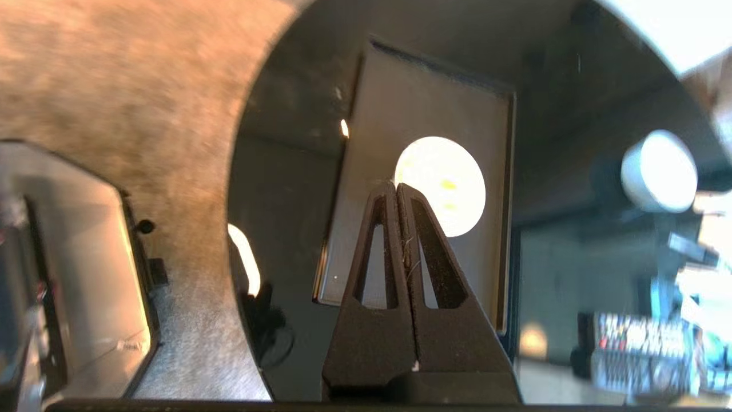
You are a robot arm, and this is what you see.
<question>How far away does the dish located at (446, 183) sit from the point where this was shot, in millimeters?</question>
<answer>About 482 millimeters.</answer>
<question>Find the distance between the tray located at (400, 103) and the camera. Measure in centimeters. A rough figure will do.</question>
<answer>About 52 centimeters.</answer>
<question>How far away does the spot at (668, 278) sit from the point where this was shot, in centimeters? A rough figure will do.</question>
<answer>About 61 centimeters.</answer>
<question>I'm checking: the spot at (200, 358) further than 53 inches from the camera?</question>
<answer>No.</answer>
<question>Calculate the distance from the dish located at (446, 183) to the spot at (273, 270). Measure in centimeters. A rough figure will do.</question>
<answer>About 24 centimeters.</answer>
